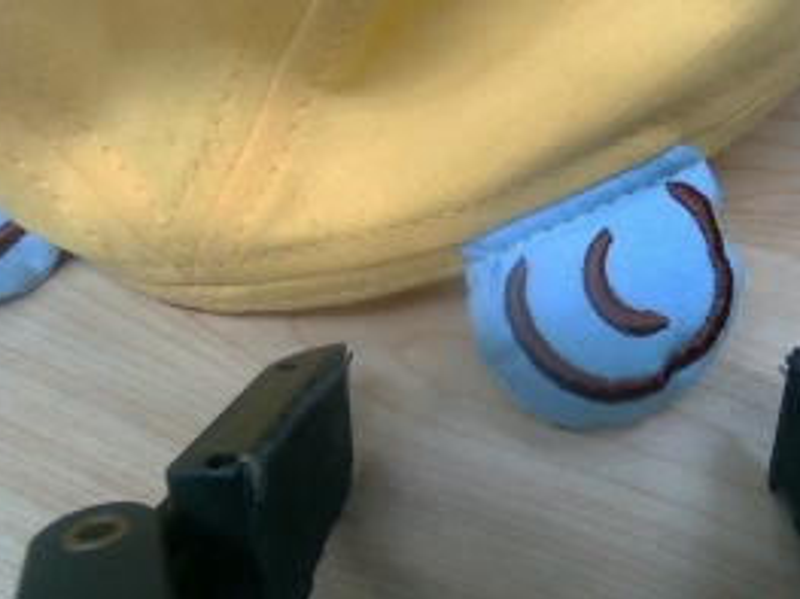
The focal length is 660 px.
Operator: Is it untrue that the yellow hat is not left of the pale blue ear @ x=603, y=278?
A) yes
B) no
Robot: A
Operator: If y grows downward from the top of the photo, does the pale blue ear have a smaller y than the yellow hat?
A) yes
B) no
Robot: B
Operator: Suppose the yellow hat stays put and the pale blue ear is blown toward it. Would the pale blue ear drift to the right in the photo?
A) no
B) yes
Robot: A
